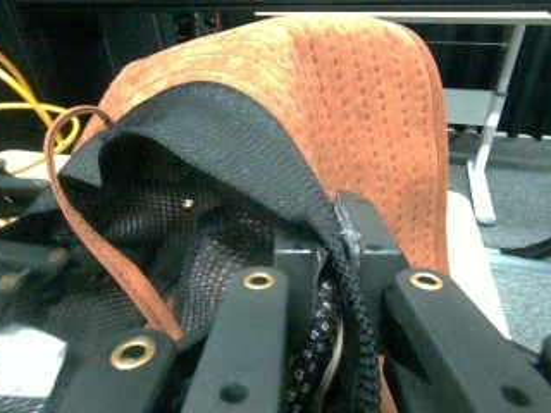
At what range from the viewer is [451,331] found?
60 millimetres

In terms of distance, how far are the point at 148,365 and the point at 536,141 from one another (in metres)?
2.423

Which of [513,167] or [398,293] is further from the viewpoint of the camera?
[513,167]

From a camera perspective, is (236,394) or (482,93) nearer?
(236,394)

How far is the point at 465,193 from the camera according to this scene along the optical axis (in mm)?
1588

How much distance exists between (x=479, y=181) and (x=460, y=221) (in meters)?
1.315

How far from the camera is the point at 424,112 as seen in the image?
0.169m

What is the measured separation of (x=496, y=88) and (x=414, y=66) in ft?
5.236

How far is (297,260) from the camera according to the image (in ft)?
0.272

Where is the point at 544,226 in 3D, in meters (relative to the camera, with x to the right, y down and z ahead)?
(1.015, 0.075, 1.379)

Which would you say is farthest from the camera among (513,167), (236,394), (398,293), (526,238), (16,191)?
(513,167)

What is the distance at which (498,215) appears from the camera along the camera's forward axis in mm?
1443

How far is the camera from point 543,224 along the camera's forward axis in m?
1.385

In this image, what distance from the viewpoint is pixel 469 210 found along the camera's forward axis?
19.06 inches

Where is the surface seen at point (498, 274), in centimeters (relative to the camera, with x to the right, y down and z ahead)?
(72.0, 22.0, 118.7)

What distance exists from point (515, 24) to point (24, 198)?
5.403 ft

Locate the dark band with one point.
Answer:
(336,255)

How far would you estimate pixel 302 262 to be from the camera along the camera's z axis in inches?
3.26

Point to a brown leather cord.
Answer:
(112, 260)
